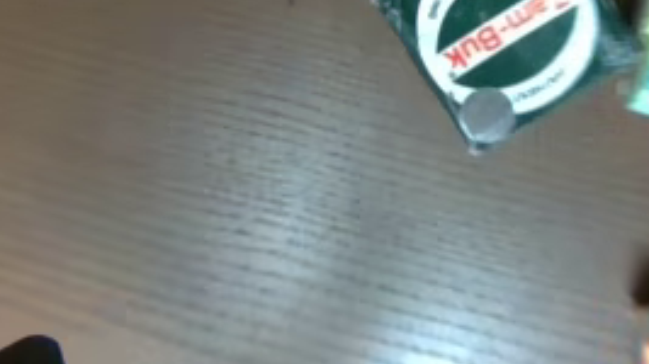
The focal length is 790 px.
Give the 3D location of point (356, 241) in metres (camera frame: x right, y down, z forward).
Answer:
(0.013, 0.021, 0.294)

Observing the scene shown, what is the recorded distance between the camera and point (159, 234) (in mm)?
306

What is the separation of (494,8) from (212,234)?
13.4 cm

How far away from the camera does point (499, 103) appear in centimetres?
24.6

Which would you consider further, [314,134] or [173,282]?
[173,282]

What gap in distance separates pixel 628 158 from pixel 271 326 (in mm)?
147

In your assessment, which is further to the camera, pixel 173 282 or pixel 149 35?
pixel 173 282

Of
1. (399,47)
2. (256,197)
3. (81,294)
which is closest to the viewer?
(399,47)

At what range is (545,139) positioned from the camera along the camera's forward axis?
0.271 meters

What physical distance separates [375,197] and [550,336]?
0.084 metres

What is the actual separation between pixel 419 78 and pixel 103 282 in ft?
0.468

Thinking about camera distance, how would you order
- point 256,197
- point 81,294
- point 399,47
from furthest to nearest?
1. point 81,294
2. point 256,197
3. point 399,47

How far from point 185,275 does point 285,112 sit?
0.245ft

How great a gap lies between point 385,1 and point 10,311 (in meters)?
0.191

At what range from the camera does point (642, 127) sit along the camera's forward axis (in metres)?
0.263

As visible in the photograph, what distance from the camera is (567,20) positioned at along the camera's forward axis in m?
0.234

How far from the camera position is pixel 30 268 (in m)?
0.319

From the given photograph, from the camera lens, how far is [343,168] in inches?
11.28

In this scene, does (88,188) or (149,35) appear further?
(88,188)

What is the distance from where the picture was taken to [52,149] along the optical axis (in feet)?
0.991

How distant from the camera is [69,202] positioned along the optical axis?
0.308 meters

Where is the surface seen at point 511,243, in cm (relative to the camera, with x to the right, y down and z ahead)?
(6.9, 2.3, 28.5)

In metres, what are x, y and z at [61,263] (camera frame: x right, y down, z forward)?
(-0.096, 0.029, 0.316)
